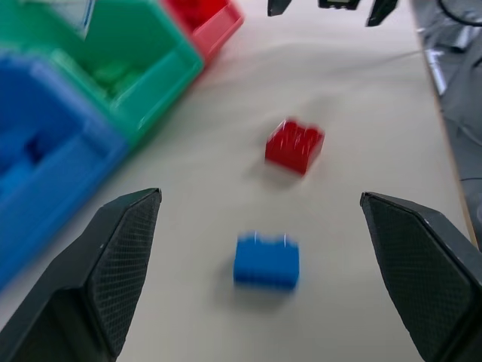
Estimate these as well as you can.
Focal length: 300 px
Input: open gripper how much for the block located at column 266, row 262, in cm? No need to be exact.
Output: 3 cm
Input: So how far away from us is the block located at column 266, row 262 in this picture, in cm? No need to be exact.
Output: 15 cm
